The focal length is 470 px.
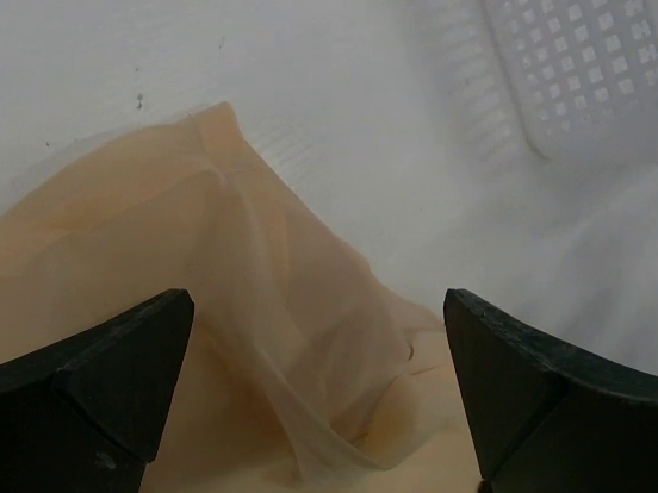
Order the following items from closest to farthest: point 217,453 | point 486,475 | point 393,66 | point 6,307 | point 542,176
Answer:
point 486,475, point 6,307, point 217,453, point 393,66, point 542,176

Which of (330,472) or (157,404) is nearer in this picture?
(157,404)

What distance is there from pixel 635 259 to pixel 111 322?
14.26 inches

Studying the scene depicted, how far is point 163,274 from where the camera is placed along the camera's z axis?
17.3cm

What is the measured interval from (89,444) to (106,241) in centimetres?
9.1

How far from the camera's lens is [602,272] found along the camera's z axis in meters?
0.32

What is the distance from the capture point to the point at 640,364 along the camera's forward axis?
33.2cm

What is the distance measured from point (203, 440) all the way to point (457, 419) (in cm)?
12.1

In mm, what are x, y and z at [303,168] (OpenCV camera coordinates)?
(-12, -35, 212)

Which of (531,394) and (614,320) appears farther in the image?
(614,320)

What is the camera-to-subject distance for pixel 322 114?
0.719ft

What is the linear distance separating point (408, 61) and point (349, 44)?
0.121 ft

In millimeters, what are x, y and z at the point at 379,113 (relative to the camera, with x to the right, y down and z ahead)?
(26, -67, 236)

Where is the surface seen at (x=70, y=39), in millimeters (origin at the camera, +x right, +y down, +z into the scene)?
(-93, -75, 168)

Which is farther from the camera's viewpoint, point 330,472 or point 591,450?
point 330,472

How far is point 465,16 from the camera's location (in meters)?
0.27

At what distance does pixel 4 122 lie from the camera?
156 mm

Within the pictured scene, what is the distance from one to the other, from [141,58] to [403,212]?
137mm

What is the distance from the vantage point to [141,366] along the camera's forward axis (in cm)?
11.2

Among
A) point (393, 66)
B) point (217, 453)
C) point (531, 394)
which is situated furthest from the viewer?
point (393, 66)

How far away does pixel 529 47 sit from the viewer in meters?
0.26

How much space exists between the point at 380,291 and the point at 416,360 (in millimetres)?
38

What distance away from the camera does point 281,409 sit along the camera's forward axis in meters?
0.19
